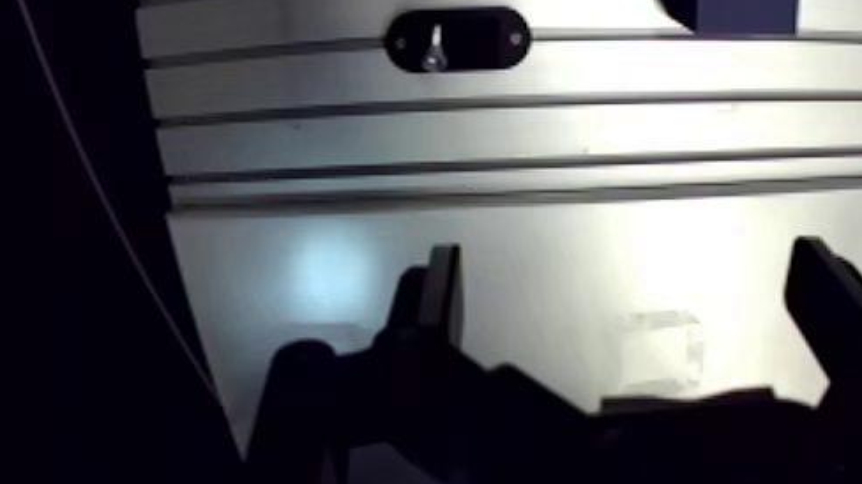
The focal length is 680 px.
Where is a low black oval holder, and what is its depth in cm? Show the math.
Pixel: (440, 39)
Endpoints: (384, 43), (530, 37)
Size in pixels = sqrt((530 - 384)^2 + (43 - 37)^2) = 146 px
Actual size: about 10.5 cm
Depth = focal length * actual size / size in pixels = 680 * 10.5 / 146 = 48.9 cm
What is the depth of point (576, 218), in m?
0.538
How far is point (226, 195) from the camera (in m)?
0.525
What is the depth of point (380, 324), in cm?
56.4
